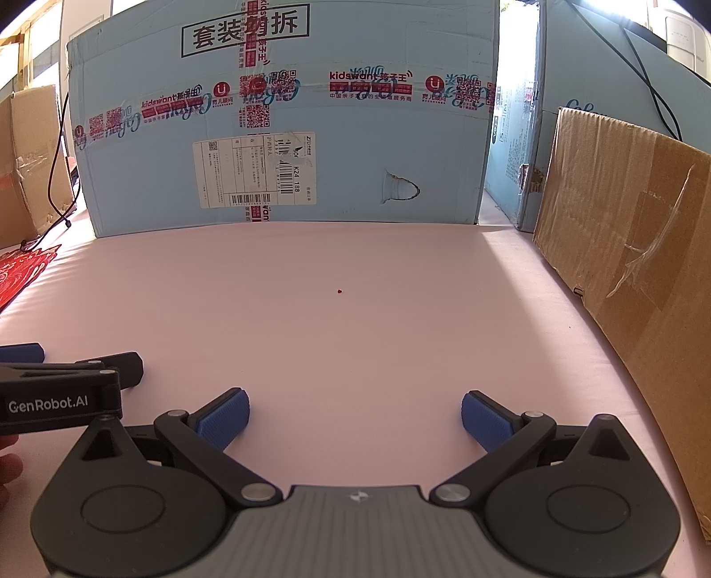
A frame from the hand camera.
- How far is the spot at (509, 414) from where the picture was taken? A rough figure will do.
- I'd say 103 millimeters.
- How far is the spot at (306, 268) from where the picture was taken? A rough figure will do.
- I'd say 258 millimeters.
- How far is the spot at (289, 328) from where the picture was taken? A rough figure will do.
- I'd say 202 millimeters.
- How far is the spot at (332, 441) from where the picture was taken? A rough figure will do.
- I'd say 142 millimeters.
- How far is the spot at (246, 146) from where the picture was taken? A rough figure will do.
- I'd say 287 millimeters.
- How far is the spot at (539, 397) from where the picture was taken? A rough figure will do.
- I'd say 159 millimeters.
